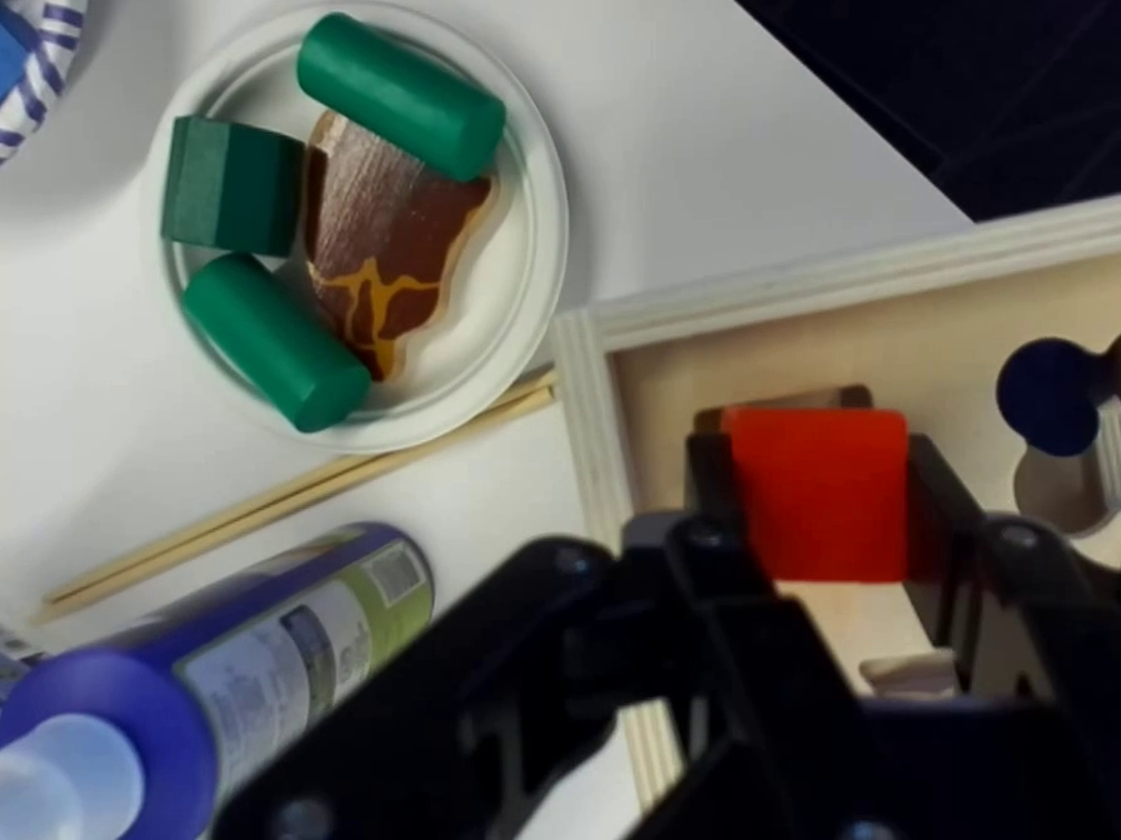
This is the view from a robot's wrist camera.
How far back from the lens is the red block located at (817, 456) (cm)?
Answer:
~15.8 cm.
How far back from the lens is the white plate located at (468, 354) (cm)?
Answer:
~31.4 cm.
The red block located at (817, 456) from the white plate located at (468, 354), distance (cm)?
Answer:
~18.2 cm.
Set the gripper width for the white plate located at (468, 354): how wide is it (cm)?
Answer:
~14.7 cm.
